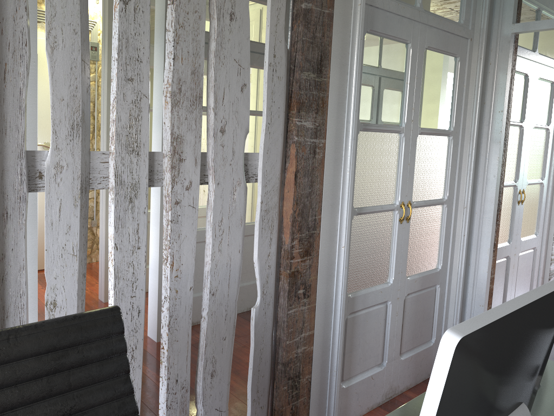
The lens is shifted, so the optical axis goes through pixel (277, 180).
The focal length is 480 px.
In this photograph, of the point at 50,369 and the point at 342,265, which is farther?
the point at 342,265

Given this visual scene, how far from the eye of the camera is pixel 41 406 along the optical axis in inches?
42.4

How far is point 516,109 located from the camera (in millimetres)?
3450

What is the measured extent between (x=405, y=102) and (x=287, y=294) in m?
1.20

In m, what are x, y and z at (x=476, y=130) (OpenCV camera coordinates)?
(1.21, -0.31, 2.90)

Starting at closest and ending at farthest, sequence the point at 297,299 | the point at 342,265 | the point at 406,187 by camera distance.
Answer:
the point at 297,299, the point at 342,265, the point at 406,187

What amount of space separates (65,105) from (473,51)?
2398mm

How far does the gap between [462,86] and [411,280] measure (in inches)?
46.9

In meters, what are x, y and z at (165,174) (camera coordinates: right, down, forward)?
(-0.38, -0.02, 1.63)

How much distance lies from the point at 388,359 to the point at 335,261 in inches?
33.7

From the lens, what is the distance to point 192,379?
283 centimetres

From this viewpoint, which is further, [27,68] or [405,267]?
[405,267]

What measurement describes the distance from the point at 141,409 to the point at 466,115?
2488 millimetres

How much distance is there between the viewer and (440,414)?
69 cm

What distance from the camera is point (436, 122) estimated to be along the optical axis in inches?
108

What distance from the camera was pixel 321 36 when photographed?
1.97 metres

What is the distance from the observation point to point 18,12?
1.27 meters

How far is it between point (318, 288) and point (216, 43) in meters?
1.14

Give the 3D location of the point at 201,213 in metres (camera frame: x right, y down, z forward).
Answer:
(-0.72, 0.30, 4.56)

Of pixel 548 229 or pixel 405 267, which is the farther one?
pixel 548 229

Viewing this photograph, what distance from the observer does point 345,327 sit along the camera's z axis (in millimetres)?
2396

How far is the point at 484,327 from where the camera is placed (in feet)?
2.32

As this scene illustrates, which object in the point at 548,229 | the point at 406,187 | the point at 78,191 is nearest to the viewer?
the point at 78,191
